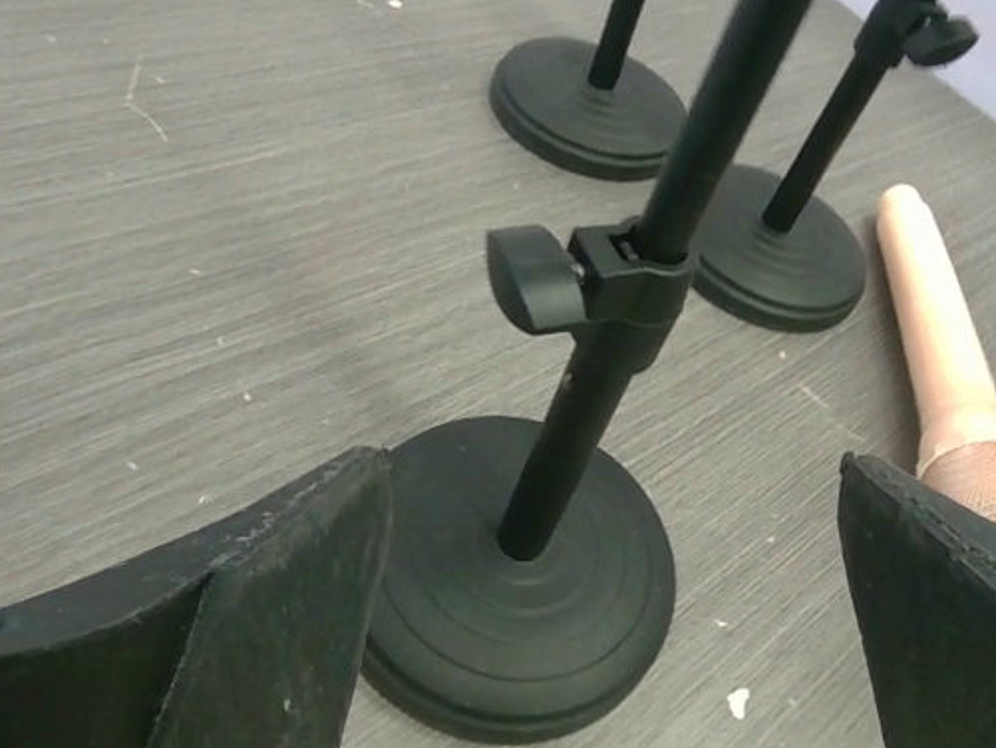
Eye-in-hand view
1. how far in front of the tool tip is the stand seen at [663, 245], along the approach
~0.050 m.
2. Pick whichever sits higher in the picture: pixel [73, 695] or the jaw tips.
The jaw tips.
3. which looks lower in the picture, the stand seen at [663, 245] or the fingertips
The fingertips.
